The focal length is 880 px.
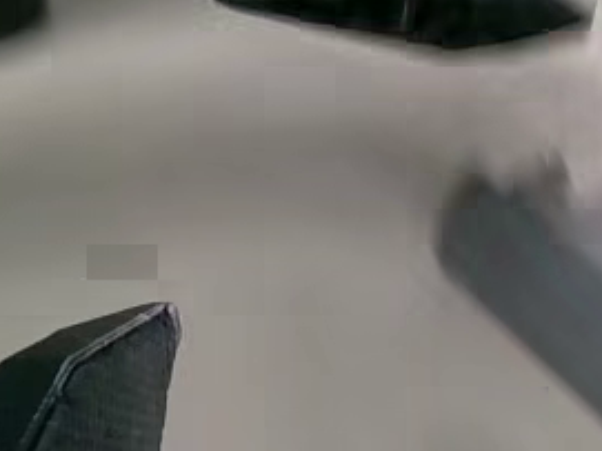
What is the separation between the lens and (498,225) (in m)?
0.266

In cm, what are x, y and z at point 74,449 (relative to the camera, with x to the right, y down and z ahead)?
(-1.9, 1.9, 7.3)

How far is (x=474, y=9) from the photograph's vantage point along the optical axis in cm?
20.7

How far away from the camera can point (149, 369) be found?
0.310 ft

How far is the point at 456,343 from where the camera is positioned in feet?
0.828

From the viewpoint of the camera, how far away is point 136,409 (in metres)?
0.089

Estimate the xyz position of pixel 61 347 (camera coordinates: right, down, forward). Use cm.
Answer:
(-2.1, 1.1, 8.0)

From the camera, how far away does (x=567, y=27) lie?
0.220 meters

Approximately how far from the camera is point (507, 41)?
8.56 inches

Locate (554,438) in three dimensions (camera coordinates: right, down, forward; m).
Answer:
(0.069, 0.058, 0.226)

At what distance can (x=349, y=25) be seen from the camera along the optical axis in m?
0.212

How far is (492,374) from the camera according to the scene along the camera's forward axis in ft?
0.798
